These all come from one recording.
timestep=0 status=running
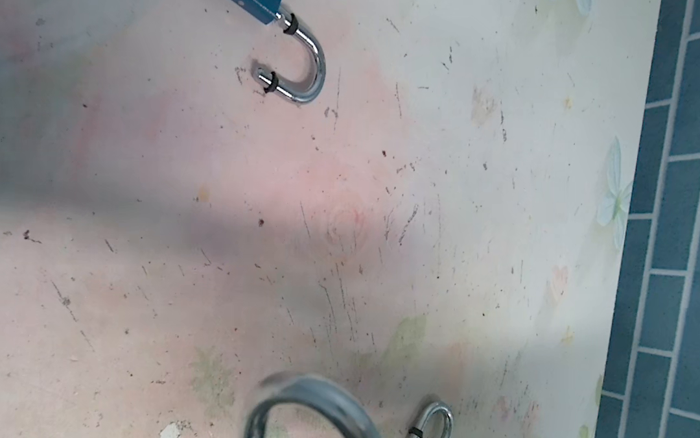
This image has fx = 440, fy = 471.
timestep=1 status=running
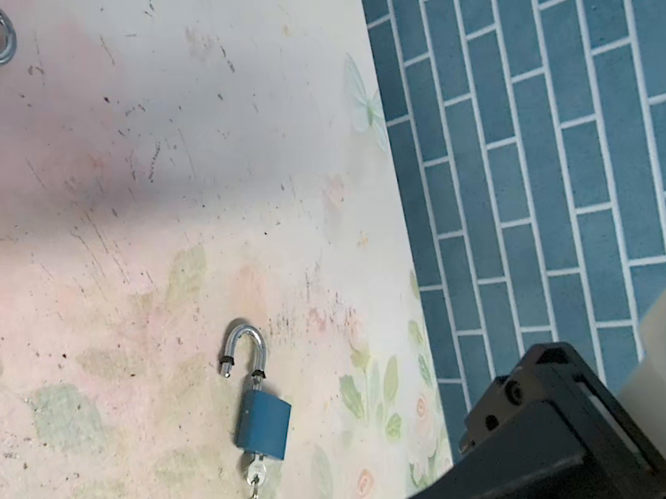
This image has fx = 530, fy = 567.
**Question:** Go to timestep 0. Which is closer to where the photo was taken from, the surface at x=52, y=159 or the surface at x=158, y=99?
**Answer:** surface at x=52, y=159

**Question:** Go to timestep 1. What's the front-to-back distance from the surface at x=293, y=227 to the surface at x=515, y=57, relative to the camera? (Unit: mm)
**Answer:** 185

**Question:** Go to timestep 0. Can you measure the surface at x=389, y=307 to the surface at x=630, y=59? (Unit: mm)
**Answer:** 397

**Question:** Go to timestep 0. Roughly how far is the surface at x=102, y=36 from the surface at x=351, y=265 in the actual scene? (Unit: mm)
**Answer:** 159

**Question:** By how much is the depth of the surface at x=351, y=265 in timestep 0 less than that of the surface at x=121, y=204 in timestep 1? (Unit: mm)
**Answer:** 51

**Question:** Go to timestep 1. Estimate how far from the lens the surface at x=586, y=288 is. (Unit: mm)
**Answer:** 651

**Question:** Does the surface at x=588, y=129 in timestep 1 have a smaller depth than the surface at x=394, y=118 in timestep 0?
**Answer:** No.

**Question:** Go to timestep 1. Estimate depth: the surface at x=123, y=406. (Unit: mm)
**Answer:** 292

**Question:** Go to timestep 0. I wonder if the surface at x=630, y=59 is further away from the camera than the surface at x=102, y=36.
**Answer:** Yes.

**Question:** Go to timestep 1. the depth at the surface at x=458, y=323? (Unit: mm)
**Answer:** 733

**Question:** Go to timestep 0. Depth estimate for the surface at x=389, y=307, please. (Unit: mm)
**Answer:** 283

